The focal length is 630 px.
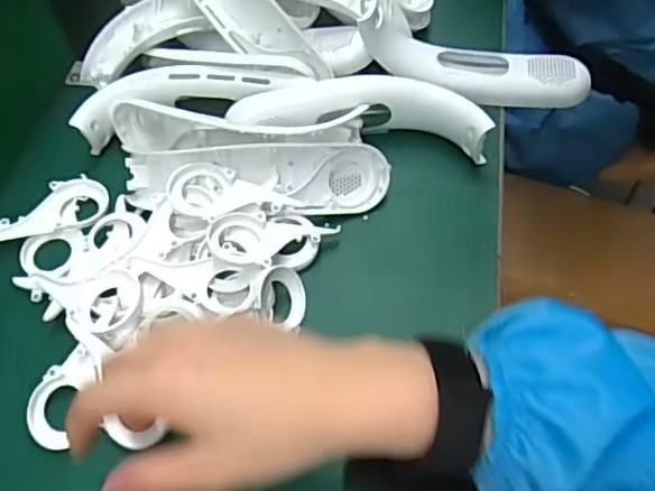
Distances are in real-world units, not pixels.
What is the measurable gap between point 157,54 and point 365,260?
246 millimetres

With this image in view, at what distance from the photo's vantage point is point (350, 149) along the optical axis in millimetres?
467

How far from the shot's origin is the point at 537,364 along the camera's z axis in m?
0.27

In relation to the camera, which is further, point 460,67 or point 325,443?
point 460,67

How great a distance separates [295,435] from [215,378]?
4.1cm

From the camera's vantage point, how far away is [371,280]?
17.85 inches

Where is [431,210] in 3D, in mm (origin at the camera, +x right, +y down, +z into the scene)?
(79, -27, 482)

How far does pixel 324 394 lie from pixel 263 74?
0.31 metres

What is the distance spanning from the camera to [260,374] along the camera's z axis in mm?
268

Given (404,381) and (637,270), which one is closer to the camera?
(404,381)

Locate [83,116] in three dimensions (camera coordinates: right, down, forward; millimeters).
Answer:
(-190, -101, 494)

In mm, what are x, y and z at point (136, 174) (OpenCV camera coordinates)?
(-146, -54, 483)

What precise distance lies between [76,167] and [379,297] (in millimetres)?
271

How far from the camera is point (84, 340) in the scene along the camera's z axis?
1.305 ft

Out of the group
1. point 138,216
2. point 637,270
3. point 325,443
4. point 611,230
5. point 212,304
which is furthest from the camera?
point 611,230

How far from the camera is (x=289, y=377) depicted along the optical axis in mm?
269

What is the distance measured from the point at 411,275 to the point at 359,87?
150 millimetres

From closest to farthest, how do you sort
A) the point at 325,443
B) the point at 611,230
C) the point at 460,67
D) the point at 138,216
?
the point at 325,443 < the point at 138,216 < the point at 460,67 < the point at 611,230

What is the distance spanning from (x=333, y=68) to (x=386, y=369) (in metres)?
0.32

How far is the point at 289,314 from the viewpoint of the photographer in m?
0.43

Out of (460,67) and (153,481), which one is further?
(460,67)

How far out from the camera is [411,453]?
0.27 meters

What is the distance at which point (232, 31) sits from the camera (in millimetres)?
535
